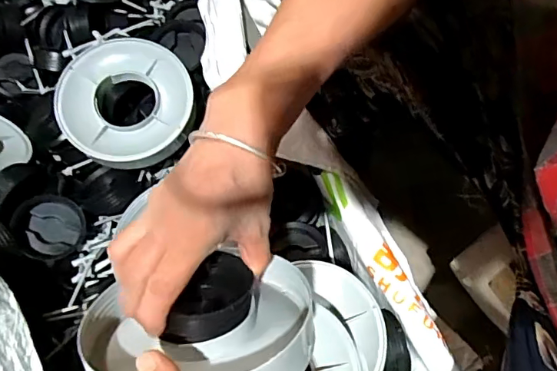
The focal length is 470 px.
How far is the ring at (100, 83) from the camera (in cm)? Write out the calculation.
Endpoints: (53, 103), (195, 103)
True size ~ 16.9 cm
Apparent size = 195 - 53 = 142 px
Distance from the camera = focal length * true size / apparent size = 470 * 16.9 / 142 = 55.9 cm
